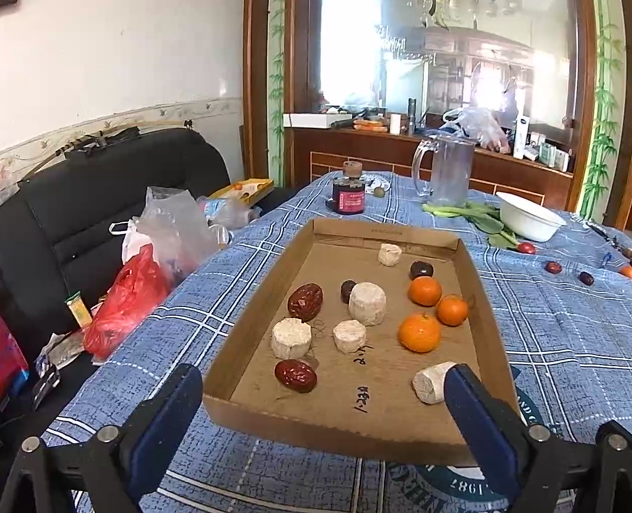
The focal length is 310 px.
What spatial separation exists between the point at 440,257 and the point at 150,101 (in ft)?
4.543

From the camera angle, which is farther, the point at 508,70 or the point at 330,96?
the point at 330,96

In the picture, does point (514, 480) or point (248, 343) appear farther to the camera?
point (248, 343)

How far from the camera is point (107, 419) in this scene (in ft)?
0.523

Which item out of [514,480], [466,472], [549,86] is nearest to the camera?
[514,480]

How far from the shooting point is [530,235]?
1.515 ft

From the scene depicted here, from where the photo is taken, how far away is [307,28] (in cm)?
119.5

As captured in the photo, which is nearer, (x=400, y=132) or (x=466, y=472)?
(x=466, y=472)

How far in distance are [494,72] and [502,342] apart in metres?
1.228

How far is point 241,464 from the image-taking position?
16.0 cm

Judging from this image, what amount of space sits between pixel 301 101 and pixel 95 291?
45.36 inches

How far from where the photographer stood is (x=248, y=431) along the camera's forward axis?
17.9 centimetres

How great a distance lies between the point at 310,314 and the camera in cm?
28.3

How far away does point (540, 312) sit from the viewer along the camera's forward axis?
0.974 ft

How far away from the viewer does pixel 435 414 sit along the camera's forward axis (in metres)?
0.192

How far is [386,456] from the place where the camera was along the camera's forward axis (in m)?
0.158

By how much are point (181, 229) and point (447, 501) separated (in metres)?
0.763

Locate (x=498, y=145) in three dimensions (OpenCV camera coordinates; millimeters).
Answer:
(644, -407, 933)

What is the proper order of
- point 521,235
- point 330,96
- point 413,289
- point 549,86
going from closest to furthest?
point 413,289, point 521,235, point 549,86, point 330,96

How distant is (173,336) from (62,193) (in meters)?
0.879

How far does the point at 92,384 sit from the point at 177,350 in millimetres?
82

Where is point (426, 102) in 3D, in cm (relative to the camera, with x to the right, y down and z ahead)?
(45.8, -66.1, 115.6)

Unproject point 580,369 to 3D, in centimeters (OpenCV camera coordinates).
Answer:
(26.0, 10.7, 21.1)
